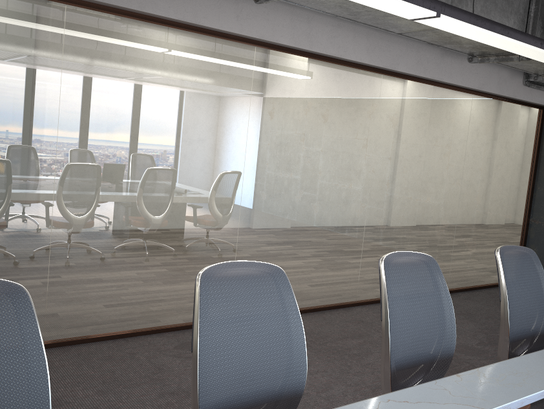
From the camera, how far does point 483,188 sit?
23.1ft

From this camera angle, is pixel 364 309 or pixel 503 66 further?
pixel 503 66

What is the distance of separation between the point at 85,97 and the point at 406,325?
2.74 meters

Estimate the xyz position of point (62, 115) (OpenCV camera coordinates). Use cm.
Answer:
(-144, -61, 398)

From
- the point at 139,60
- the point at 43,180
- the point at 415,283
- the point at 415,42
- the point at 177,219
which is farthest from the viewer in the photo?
the point at 415,42

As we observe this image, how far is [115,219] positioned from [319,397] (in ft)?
6.40

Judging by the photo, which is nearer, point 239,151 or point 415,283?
point 415,283

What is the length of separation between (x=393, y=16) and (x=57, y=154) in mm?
2692

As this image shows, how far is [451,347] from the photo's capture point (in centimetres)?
277

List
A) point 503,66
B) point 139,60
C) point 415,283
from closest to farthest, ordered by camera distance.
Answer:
point 415,283, point 139,60, point 503,66

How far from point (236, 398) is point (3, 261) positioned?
2.52 metres

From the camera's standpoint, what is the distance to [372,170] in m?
5.84

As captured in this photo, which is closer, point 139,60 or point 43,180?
point 43,180

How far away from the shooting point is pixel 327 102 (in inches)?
211

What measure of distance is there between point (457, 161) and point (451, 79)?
1011mm

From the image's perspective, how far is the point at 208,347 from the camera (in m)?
1.98

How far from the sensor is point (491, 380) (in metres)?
2.34

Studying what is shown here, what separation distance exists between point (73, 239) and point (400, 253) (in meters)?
2.48

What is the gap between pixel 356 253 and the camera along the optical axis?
19.3 feet

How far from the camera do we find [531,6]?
521 centimetres

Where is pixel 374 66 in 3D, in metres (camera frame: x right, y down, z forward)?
(1.01, -1.35, 5.57)

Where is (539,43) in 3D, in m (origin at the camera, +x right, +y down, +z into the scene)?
(1.90, -1.14, 3.98)

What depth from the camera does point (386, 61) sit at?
5558mm
